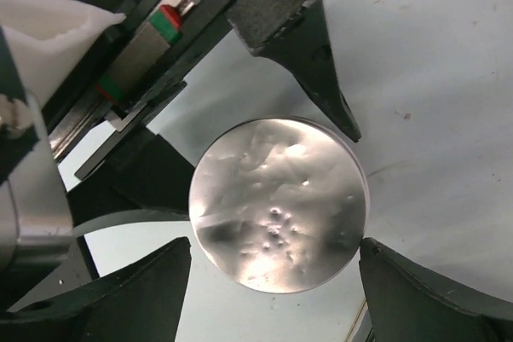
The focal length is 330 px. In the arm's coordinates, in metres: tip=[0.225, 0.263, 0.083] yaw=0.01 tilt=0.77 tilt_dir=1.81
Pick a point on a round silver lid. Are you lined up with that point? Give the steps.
Round silver lid: at (279, 195)
Going straight down, the gripper lands at: (274, 243)
Gap right in the image ≈ 0.002 m
Gap up in the image ≈ 0.022 m
Image right, in the arm's axes = (cos(yaw), sin(yaw)) = (cos(0.01), sin(0.01)) = (1.000, 0.010)
Image up, in the arm's axes = (-sin(yaw), cos(yaw)) = (-0.010, 1.000)
Move = gap right × image right + gap up × image up = 0.002 × (1.000, 0.010) + 0.022 × (-0.010, 1.000) = (0.002, 0.022) m
New position = tip + move = (0.225, 0.263) + (0.002, 0.022) = (0.227, 0.285) m
Distance to move = √(0.002² + 0.022²) = 0.022 m
Lined up (within 0.02 m)? 0.022 ≥ 0.02, so no
